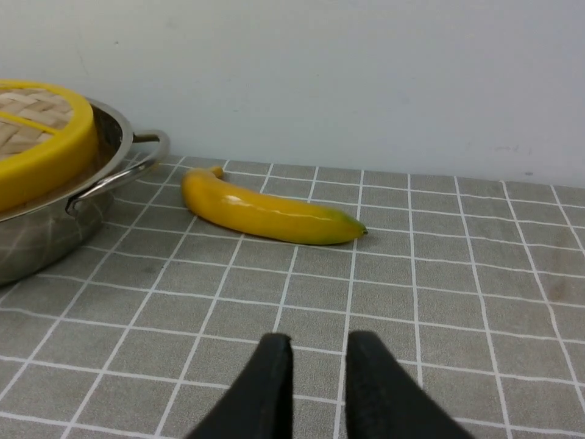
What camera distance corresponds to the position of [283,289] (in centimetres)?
40.9

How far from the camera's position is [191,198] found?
47.9cm

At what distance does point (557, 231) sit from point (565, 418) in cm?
21.7

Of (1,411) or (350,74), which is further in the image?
(350,74)

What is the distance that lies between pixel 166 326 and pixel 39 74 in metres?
0.35

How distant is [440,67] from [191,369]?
1.199 feet

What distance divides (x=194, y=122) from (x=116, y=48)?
10.2 centimetres

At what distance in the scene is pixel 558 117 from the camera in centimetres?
54.3

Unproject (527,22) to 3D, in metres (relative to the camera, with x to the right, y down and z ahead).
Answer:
(0.211, -0.176, 0.499)

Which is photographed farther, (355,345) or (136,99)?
(136,99)

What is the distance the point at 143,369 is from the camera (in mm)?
340

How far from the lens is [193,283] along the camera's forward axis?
1.352 feet

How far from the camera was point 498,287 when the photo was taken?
0.42 metres

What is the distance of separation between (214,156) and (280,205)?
18.3cm

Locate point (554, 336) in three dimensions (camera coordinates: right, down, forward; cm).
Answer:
(17.9, 8.0, 37.5)

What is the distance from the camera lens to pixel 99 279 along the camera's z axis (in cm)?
41.3

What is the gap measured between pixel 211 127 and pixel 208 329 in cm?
28.1

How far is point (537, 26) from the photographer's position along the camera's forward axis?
0.50 m

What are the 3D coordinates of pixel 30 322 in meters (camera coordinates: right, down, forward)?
(-0.174, 0.069, 0.372)

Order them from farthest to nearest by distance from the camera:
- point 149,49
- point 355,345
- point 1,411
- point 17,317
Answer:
point 149,49, point 17,317, point 1,411, point 355,345

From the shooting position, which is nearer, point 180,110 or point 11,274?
point 11,274

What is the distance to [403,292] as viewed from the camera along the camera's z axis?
0.41m

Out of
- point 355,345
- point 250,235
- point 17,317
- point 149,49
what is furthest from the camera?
point 149,49
